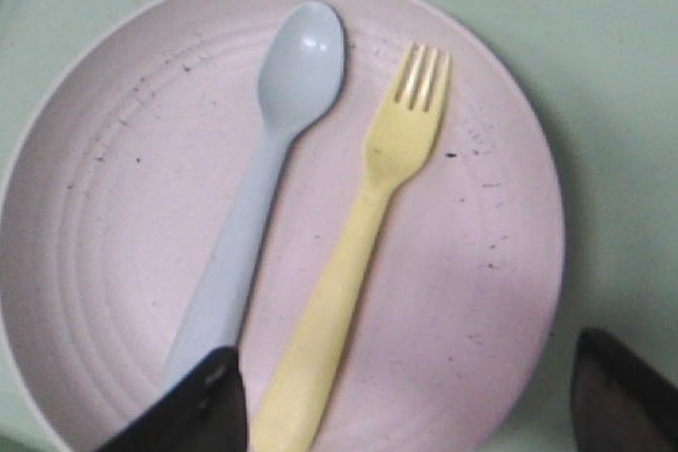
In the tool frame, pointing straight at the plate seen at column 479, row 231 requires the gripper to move down.
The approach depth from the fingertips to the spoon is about 14.8 centimeters.
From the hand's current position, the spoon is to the left.
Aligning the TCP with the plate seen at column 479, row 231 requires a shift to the right.
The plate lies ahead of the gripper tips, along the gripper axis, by 14.4 centimeters.
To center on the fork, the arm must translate left.
